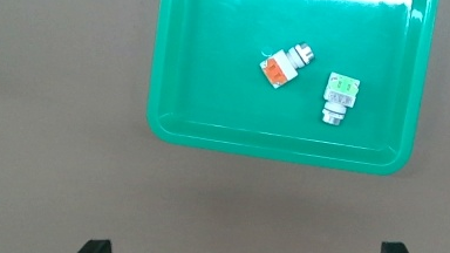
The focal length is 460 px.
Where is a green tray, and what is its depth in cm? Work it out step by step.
Location: (192, 28)
Edges: (156, 33), (426, 72)
Apparent size = √((426 − 156)² + (72 − 33)²) = 273 px
Physical size ≈ 33.4 cm
Depth = focal length × physical size ÷ apparent size = 460 × 33.4 ÷ 273 = 56.3 cm
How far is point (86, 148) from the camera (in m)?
0.601
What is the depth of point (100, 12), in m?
0.585
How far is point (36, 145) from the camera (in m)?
0.602
